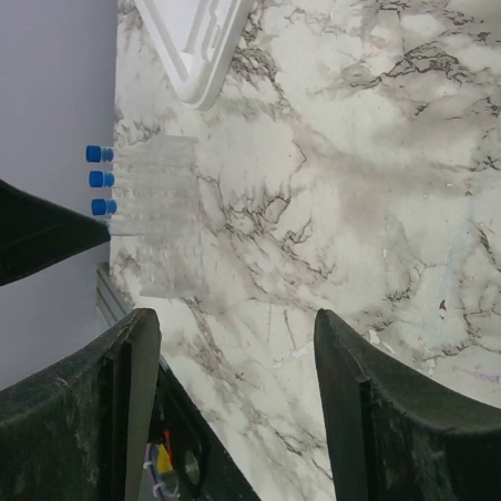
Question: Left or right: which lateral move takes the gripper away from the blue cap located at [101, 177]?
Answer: Right

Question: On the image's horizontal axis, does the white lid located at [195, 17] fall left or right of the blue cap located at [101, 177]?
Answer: Right

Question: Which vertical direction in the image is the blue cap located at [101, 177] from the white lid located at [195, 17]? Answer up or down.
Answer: Down

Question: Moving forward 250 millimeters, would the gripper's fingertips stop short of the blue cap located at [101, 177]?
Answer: No

